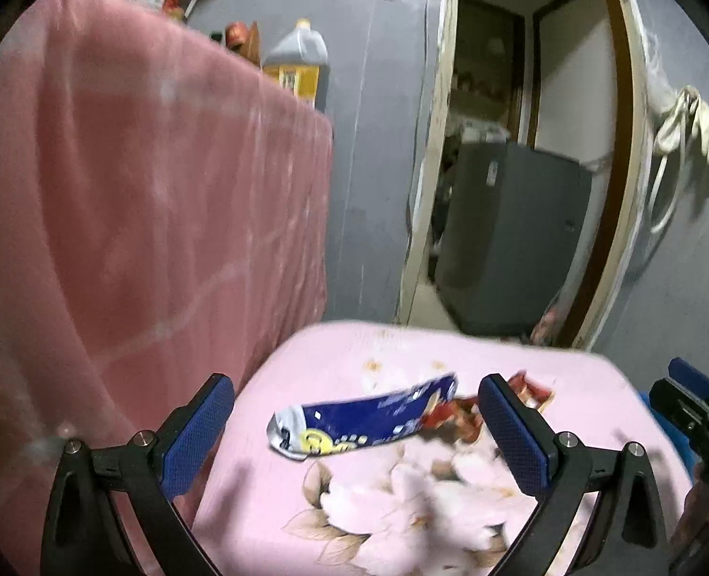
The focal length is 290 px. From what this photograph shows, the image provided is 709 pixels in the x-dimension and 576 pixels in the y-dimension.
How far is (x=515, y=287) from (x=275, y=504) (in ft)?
4.018

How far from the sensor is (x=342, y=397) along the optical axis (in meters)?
0.214

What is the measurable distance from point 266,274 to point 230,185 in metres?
0.123

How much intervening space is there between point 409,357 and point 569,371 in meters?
0.212

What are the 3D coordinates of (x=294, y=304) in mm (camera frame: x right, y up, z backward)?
(-86, -23, -409)

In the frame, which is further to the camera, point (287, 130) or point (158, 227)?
point (287, 130)

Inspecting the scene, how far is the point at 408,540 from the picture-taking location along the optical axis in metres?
0.112

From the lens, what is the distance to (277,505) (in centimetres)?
12.7

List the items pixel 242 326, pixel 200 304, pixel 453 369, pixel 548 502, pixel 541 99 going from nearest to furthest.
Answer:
pixel 548 502
pixel 200 304
pixel 242 326
pixel 453 369
pixel 541 99

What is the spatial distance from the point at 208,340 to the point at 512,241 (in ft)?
3.692

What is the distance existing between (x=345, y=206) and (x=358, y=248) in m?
0.103

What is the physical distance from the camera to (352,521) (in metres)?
0.122

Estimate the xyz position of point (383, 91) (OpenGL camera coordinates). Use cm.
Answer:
(6.3, 42.7, -52.4)

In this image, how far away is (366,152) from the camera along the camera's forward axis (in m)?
0.586

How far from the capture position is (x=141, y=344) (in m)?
0.094

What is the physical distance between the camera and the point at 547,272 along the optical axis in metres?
1.064

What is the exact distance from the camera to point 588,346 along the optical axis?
784 millimetres

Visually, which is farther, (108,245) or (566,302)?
(566,302)

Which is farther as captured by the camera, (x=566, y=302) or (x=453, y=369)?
(x=566, y=302)

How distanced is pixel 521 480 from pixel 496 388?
0.120ft

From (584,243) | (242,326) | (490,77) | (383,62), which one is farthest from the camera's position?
(490,77)

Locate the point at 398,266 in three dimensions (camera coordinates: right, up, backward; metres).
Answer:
(0.107, 0.051, -0.701)

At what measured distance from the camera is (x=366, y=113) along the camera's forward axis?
1.793 feet
